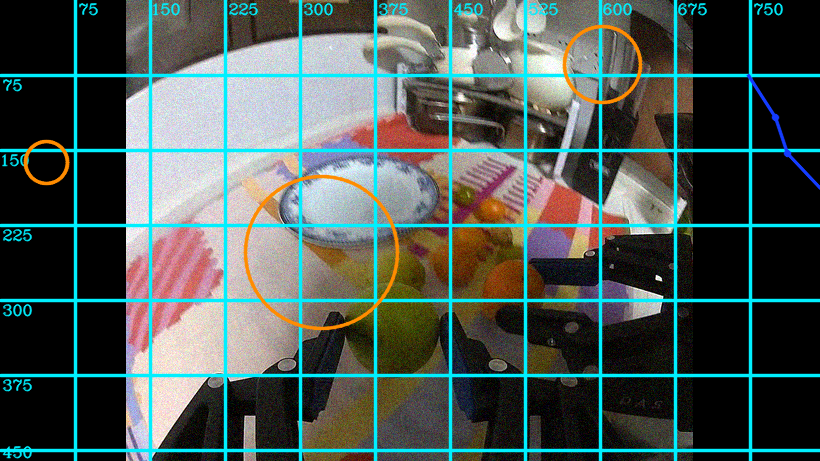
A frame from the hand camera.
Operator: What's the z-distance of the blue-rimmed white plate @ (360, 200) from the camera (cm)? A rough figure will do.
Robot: ~33 centimetres.
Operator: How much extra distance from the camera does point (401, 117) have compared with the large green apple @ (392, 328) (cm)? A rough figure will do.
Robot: ~46 centimetres.
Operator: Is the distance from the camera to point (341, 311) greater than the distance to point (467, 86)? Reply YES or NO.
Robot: NO.
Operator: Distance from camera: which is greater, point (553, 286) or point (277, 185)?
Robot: Point (277, 185).
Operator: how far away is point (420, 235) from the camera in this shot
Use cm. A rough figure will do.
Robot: ~29 centimetres.
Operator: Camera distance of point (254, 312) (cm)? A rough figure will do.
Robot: ~20 centimetres.
